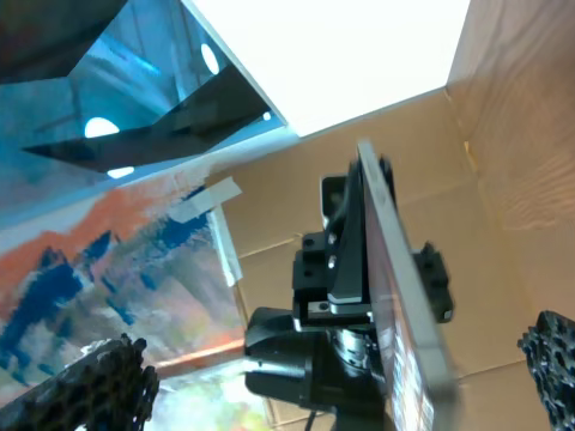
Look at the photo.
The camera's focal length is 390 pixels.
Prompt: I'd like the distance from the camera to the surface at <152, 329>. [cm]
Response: 93.1 cm, roughly.

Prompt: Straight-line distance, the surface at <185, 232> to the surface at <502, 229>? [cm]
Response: Straight line: 69.7 cm.

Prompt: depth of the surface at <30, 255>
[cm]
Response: Roughly 102.9 cm from the viewpoint.

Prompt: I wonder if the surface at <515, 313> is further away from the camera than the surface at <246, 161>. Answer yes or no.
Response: no

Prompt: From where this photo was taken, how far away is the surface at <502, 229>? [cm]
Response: It's 75.2 cm away.

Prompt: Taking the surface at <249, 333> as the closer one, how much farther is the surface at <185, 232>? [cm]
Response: Approximately 61.9 cm.

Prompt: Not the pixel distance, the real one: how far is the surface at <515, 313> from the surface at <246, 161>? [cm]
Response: Straight line: 66.4 cm.

